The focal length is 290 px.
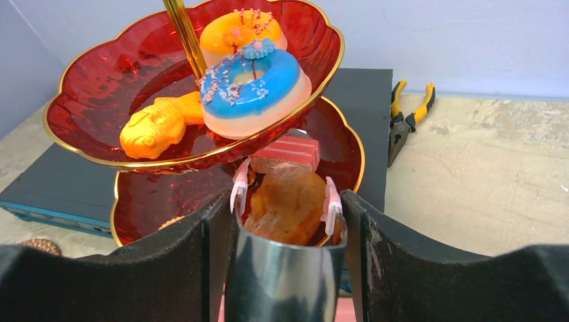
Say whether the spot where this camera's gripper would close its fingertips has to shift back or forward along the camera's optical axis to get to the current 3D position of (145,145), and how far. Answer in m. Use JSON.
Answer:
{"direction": "forward", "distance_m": 0.021}

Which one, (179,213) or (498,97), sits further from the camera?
(498,97)

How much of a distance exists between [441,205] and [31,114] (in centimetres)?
74.6

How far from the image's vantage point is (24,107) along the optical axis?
0.57 m

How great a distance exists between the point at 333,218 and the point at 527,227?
0.26 meters

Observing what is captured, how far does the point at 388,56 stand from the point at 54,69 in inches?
26.72

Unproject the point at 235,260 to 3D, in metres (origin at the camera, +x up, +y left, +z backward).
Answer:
(-0.035, 0.020, -0.108)

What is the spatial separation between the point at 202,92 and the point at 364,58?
1.096 feet

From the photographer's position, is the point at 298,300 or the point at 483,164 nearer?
the point at 298,300

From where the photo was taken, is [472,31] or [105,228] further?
[472,31]

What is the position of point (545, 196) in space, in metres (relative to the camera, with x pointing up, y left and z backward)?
(-0.031, -0.259, -0.292)

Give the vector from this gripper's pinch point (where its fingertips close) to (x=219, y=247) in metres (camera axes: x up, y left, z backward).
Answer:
(-0.017, 0.026, 0.036)

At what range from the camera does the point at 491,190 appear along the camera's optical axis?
0.999ft

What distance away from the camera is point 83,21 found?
52.9 cm

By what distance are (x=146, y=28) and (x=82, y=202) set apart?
0.673 ft

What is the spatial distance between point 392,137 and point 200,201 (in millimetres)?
236

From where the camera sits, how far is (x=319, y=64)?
7.56 inches

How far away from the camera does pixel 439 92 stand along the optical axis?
425mm

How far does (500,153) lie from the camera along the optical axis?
13.15 inches

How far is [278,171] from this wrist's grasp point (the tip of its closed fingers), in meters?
0.12

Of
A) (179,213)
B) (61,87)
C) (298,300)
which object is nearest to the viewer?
(298,300)

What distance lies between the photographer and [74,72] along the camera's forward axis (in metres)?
0.20

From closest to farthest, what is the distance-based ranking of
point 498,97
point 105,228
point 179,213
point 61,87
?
1. point 61,87
2. point 179,213
3. point 105,228
4. point 498,97

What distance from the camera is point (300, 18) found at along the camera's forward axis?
22.0 centimetres

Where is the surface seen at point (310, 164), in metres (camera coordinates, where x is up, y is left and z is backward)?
(0.001, -0.019, -0.269)

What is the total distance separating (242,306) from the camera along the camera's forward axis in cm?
10.4

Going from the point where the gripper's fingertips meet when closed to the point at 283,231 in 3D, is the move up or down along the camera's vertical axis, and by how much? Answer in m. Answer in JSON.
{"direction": "down", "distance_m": 0.034}
